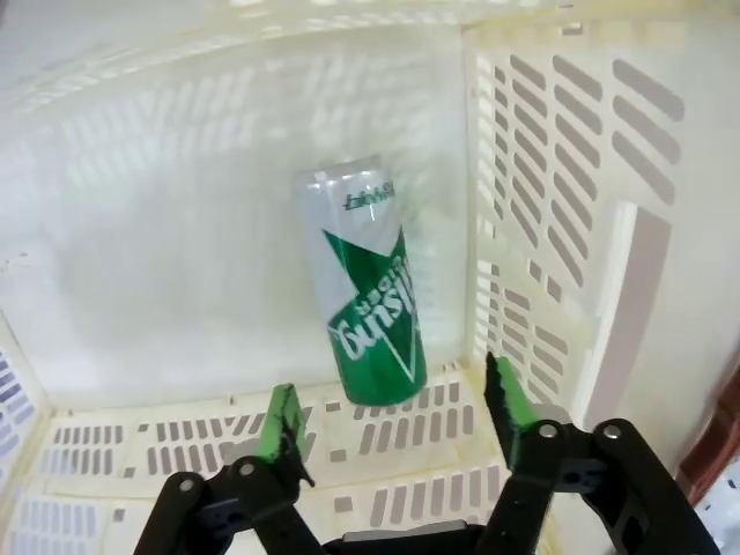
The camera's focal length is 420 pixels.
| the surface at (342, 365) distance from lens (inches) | 10 |
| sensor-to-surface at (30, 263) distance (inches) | 9 |
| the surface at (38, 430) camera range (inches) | 10 |
